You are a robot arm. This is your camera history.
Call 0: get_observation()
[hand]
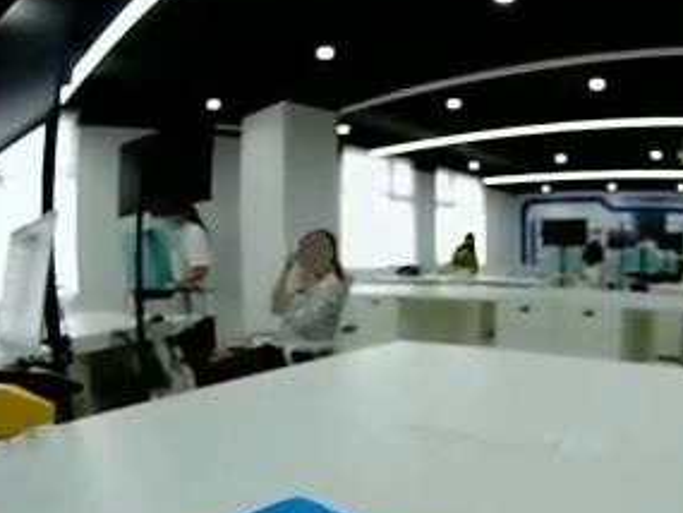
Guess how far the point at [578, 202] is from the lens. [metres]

5.15

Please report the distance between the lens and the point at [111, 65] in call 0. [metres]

3.60

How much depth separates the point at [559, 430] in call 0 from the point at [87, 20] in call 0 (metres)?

2.17

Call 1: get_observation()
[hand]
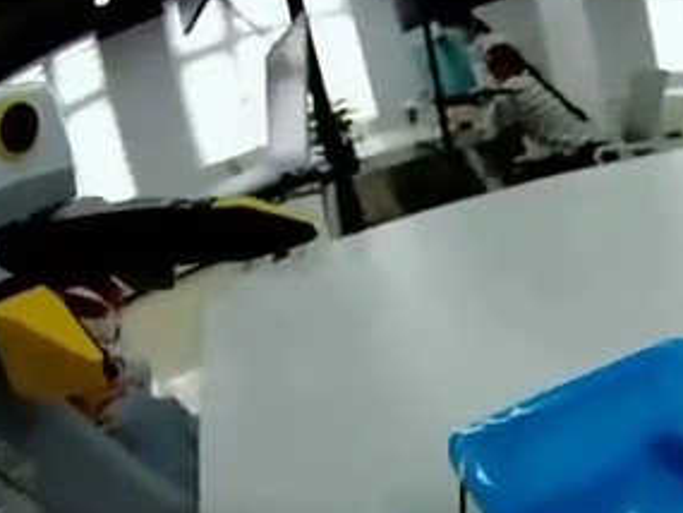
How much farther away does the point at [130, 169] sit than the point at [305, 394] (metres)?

3.55

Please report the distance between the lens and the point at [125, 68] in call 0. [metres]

3.68

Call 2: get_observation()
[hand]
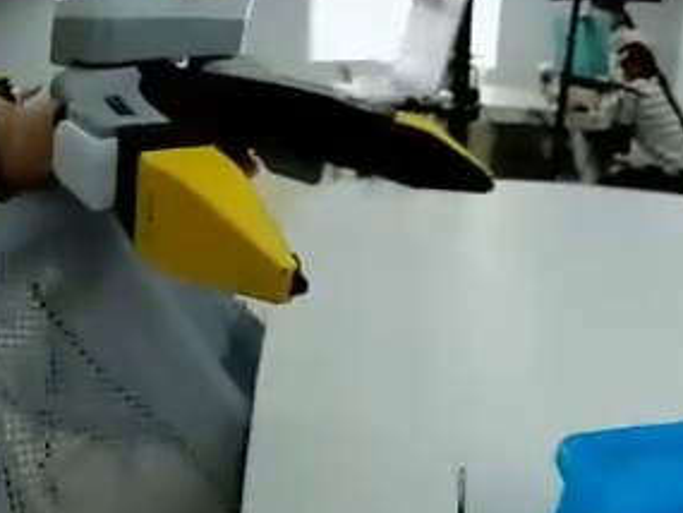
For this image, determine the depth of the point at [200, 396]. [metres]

0.25

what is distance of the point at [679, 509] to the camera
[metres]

0.17

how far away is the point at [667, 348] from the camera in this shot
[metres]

0.30

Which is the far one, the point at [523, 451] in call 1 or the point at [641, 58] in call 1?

point at [641, 58] in call 1

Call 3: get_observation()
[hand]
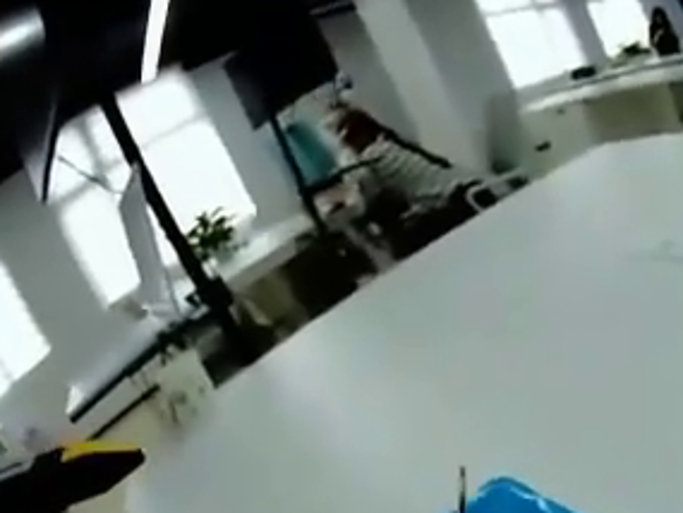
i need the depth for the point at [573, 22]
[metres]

5.24

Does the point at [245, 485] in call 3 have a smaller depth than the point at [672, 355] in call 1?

nope

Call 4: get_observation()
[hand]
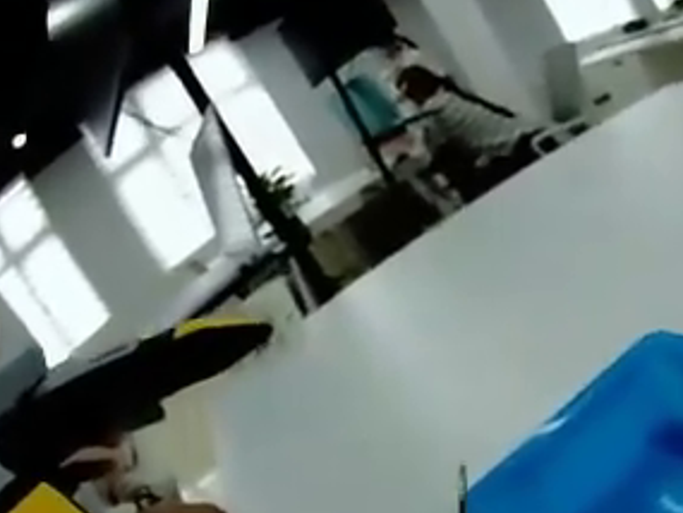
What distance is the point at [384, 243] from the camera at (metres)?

2.72

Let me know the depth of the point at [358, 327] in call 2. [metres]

0.35

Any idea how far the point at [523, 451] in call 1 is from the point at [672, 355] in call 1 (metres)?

0.08

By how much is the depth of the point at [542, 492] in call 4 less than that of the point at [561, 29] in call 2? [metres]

1.54

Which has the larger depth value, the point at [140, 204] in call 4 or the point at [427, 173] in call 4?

point at [140, 204] in call 4

